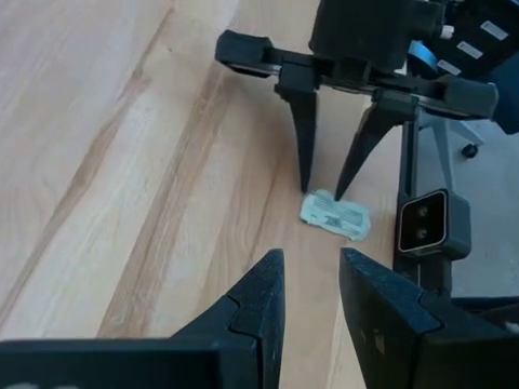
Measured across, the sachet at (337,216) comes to 2.6 centimetres.
